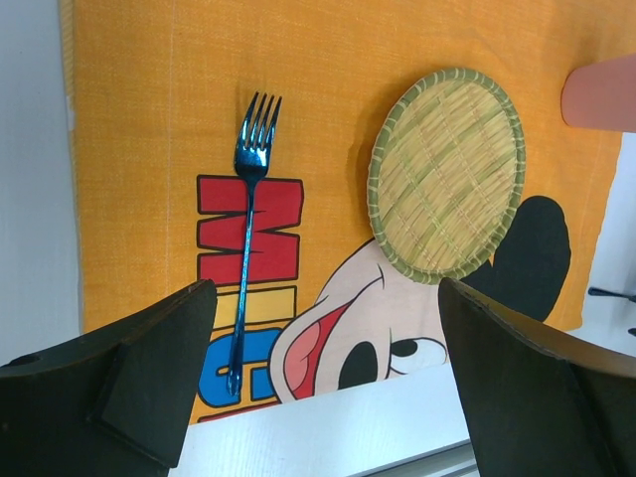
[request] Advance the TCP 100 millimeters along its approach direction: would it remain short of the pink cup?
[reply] yes
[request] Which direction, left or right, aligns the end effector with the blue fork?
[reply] left
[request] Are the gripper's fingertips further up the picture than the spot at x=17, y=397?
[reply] yes
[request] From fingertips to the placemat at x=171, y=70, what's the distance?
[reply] ~164 millimeters
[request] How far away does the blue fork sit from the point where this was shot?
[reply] ~253 millimeters
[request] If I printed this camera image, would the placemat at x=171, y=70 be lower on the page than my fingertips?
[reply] no
